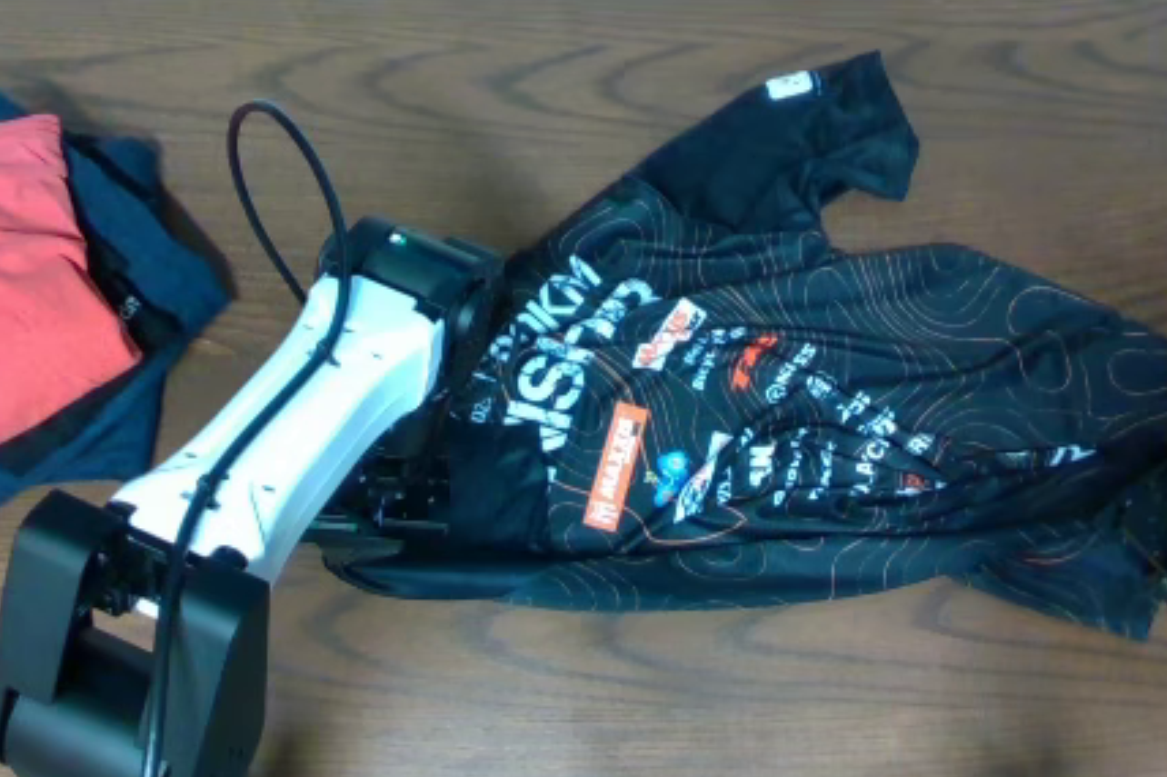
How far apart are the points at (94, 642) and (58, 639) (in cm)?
3.7
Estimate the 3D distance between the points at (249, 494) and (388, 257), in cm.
16.5
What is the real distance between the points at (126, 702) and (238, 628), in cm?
7.0
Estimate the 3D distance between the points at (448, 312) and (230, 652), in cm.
20.9
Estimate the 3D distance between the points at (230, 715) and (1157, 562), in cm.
59.2
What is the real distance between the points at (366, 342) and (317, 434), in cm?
6.0
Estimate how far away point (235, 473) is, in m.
0.489
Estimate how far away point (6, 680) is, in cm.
46.8
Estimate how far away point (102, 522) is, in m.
0.458
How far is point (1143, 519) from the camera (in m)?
0.785
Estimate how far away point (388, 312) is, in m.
0.573
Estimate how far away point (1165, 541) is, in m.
0.781
